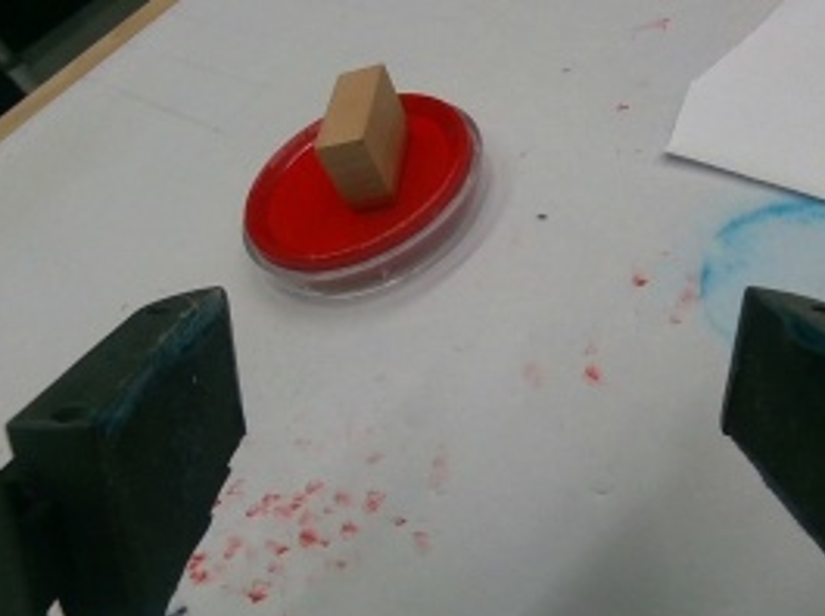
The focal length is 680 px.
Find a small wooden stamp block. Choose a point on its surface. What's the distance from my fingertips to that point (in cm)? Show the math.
Where the fingertips would meet: pixel (478, 344), depth ≈ 10.8 cm
Small wooden stamp block: pixel (359, 135), depth ≈ 17.8 cm
Forward = object depth - fingertip depth = 17.8 - 10.8 = 7.0 cm
Right of the fingertips ≈ -2.8 cm
Down from the fingertips ≈ -5.8 cm
Total distance = √(forward² + right² + down²) = √(7.0² + (-2.8)² + (-5.8)²) = 9.5 cm
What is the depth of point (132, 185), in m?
0.28
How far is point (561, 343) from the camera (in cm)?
16.6
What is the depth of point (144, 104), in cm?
32.7
